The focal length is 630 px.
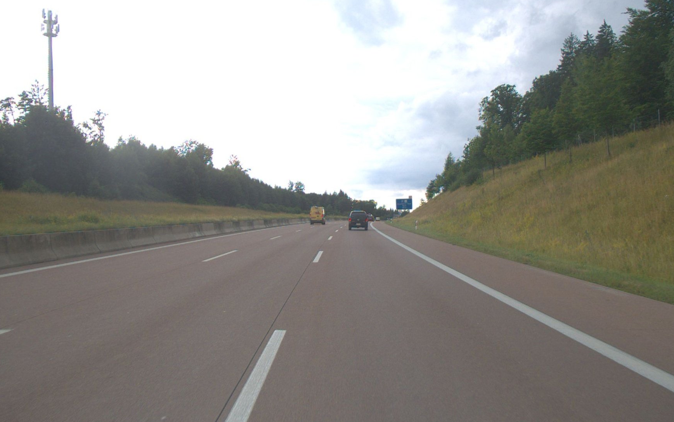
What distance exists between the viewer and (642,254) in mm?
19408

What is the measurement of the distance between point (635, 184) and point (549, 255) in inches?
342

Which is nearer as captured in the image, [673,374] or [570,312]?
[673,374]

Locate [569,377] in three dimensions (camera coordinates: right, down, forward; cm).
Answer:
(219, 150, 589)

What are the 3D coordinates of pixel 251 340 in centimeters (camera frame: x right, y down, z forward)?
(-103, 149, 757)

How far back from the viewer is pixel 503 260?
20756 mm

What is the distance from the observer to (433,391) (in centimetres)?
548

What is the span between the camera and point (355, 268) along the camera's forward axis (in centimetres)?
1777

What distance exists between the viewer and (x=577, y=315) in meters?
9.63

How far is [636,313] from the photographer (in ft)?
32.5

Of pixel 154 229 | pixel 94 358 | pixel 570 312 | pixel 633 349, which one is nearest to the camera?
pixel 94 358

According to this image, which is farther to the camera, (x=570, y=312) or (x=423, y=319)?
(x=570, y=312)

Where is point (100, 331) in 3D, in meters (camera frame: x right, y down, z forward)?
(-3.04, 1.47, 8.08)

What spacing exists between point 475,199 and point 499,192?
4.29m

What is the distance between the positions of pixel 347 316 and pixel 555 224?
24049 mm

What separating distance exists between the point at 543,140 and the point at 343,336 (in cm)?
5675

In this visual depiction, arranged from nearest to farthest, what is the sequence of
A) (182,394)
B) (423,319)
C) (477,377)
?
(182,394)
(477,377)
(423,319)

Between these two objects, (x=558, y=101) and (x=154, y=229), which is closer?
(x=154, y=229)

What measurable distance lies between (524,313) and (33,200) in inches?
3049

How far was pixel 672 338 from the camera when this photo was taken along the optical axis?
789 cm

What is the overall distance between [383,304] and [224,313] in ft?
9.17

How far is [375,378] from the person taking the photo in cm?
589

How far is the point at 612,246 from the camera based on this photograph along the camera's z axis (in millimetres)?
21872
